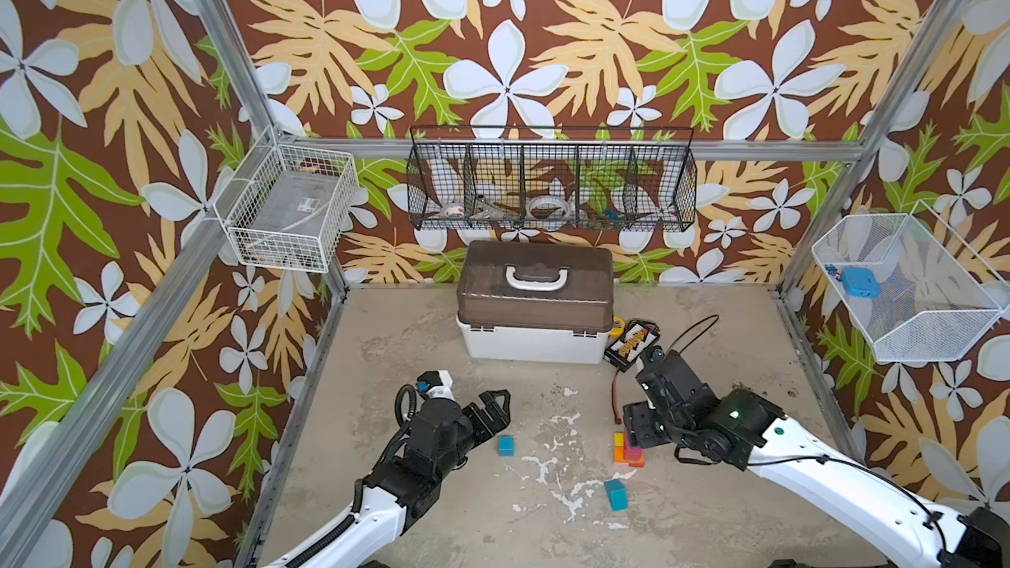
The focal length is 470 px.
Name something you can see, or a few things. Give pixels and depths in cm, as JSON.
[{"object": "red black cable", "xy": [616, 373], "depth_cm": 105.0}, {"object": "black wire basket", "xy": [469, 177], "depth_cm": 98.0}, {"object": "white box with brown lid", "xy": [516, 301], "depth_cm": 90.8}, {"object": "blue device in basket", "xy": [858, 282], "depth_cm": 87.4}, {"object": "teal rectangular block", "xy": [617, 493], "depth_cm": 87.7}]
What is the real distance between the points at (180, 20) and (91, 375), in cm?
54.9
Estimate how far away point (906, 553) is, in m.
0.426
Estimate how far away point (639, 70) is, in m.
0.847
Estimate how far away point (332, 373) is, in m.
1.082
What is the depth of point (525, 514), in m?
0.865
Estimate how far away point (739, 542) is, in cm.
83.5
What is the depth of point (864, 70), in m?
0.849
